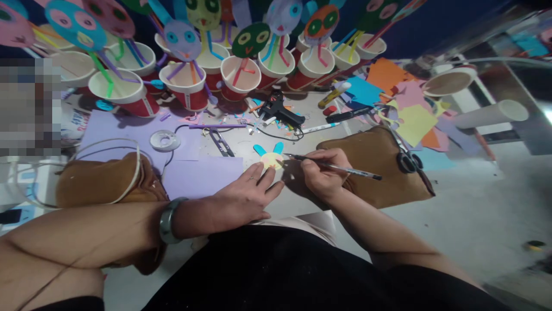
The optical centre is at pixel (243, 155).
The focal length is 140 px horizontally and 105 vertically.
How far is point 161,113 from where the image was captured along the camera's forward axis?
11.47 inches

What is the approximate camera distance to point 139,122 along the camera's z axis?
0.915 feet

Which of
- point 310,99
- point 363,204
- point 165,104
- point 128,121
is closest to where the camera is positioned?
point 363,204

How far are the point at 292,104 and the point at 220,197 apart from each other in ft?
1.045

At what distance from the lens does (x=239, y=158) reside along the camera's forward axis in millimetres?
282

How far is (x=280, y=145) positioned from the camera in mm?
293

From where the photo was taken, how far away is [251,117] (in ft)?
1.017

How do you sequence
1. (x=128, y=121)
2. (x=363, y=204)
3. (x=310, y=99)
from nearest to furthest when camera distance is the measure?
(x=363, y=204), (x=128, y=121), (x=310, y=99)

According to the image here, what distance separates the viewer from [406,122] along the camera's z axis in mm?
337

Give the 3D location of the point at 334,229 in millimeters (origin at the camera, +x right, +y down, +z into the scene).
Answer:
(276, 298, 417)

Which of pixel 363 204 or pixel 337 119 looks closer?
pixel 363 204

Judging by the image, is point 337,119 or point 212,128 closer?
point 212,128

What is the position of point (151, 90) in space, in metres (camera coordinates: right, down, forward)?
(-0.190, -0.178, 0.286)

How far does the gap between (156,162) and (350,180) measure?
39.4 centimetres

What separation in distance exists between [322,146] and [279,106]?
148mm

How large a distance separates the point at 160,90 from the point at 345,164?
38.5cm

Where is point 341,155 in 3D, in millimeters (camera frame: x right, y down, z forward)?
(141, 2, 197)

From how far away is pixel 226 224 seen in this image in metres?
0.174

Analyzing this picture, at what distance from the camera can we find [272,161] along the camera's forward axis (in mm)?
292

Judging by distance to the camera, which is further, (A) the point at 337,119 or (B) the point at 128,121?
(A) the point at 337,119

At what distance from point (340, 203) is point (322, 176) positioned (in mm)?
78

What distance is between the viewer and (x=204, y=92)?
0.815 feet

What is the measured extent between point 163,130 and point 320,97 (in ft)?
1.251
